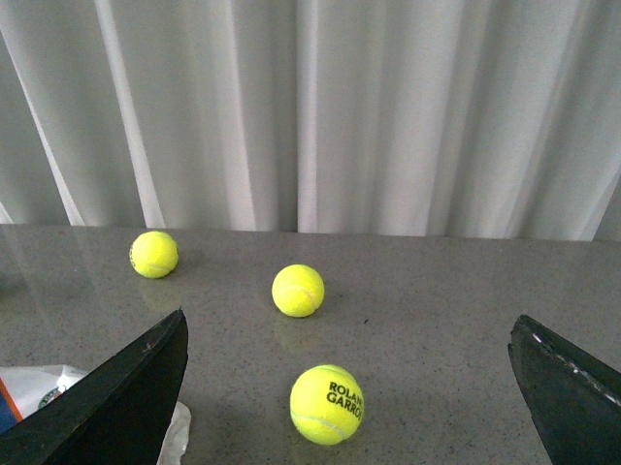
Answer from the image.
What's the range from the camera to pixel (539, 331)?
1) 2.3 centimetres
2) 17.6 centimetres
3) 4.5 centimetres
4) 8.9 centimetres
4
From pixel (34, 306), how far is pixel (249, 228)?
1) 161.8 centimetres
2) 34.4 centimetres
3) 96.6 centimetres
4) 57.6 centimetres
2
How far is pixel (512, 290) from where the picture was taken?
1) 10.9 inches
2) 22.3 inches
2
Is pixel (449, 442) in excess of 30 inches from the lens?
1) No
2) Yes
1
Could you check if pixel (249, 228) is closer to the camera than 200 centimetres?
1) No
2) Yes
2
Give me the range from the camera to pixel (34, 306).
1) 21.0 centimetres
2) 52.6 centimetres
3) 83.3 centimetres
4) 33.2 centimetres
2
